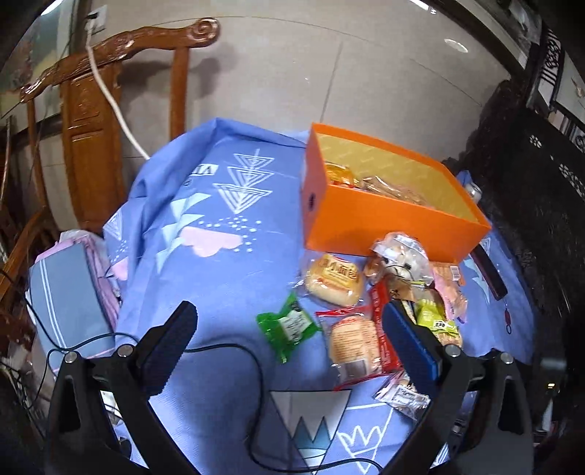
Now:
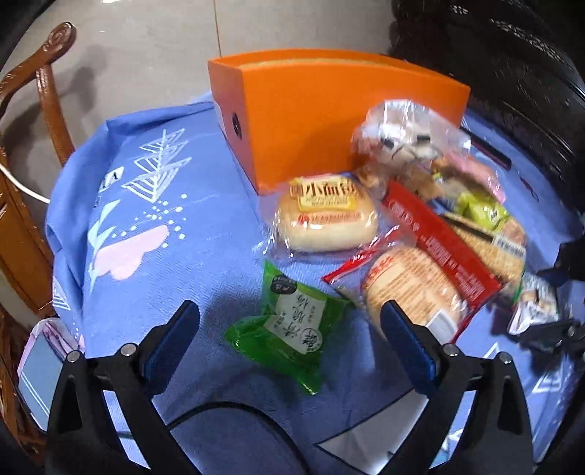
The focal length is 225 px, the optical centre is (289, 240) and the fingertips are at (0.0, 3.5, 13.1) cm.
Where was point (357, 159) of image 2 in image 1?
[373, 252]
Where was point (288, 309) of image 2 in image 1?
[293, 318]
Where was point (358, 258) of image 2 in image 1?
[338, 311]
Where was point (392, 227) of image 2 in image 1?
[366, 304]
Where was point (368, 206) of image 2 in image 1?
[357, 288]
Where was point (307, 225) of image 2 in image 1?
[320, 284]
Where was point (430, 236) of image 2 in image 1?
[381, 319]
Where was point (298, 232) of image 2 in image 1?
[314, 285]
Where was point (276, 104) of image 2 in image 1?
[339, 209]
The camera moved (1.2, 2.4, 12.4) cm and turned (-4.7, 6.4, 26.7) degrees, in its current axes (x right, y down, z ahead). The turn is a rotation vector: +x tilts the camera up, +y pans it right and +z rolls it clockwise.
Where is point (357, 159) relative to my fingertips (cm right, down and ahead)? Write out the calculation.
Same point in image 1: (373, 252)
Lens distortion: too large to triangulate
Estimated depth ≈ 21.9 cm
Right of the camera ≈ 7.1 cm
Down from the camera ≈ -8.5 cm
From the fingertips = (right, down, depth) − fingertips = (7.1, -8.5, 21.9) − (0.0, 3.5, 13.1) = (7.1, -12.0, 8.8) cm
Between the fingers? no
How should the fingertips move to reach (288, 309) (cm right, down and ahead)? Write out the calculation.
Same point in image 1: (293, 318)
Lens distortion: too large to triangulate
Estimated depth ≈ 10.5 cm
Right of the camera ≈ 0.0 cm
Down from the camera ≈ 3.4 cm
From the fingertips = (right, down, depth) − fingertips = (0.0, 3.4, 10.5) − (0.0, 3.5, 13.1) = (0.0, -0.1, -2.6) cm
Between the fingers? yes
